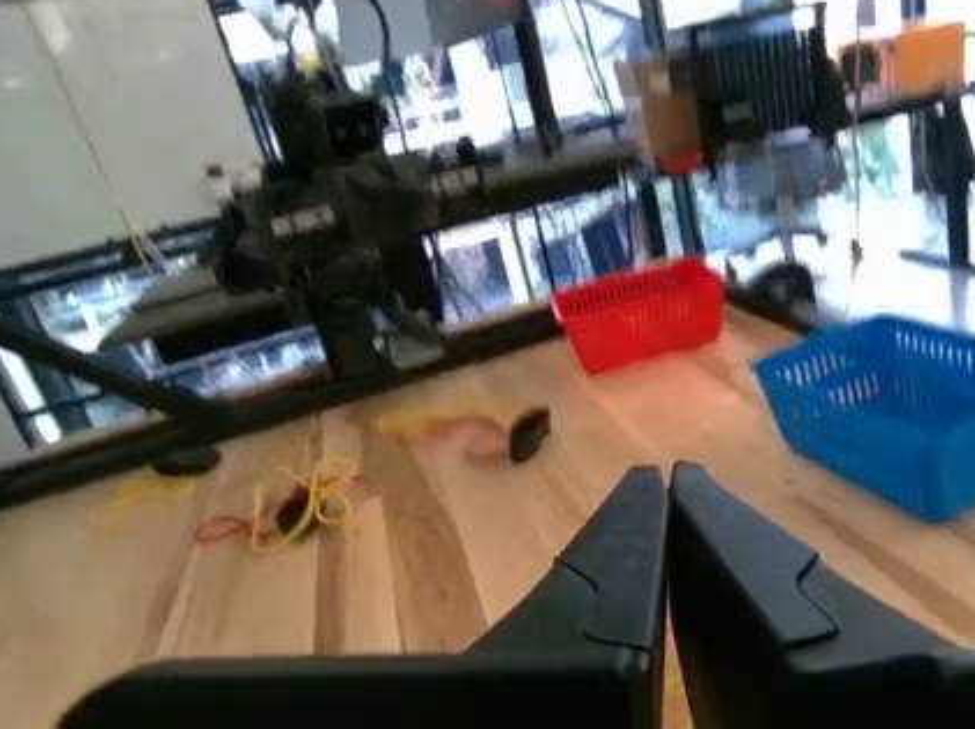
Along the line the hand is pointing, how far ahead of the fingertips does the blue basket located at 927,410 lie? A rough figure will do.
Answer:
About 34 centimeters.
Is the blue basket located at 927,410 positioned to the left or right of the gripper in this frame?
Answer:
Easy: right.
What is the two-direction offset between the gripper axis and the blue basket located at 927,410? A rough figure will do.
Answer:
Move the gripper 19 centimeters to the right and 13 centimeters down.
